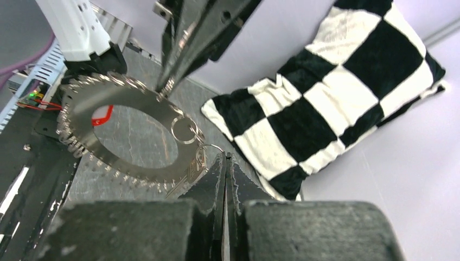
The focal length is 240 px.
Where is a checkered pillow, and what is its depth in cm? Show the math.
Location: (294, 119)
Edges: (244, 155), (412, 28)
Apparent size = √((412 − 244)² + (155 − 28)²) = 211 px
Physical size ≈ 54.7 cm
Distance from the camera = focal length × physical size ÷ apparent size = 240 × 54.7 ÷ 211 = 62.2 cm
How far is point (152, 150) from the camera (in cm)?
53.0
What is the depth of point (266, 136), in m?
0.670
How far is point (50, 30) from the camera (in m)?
0.502
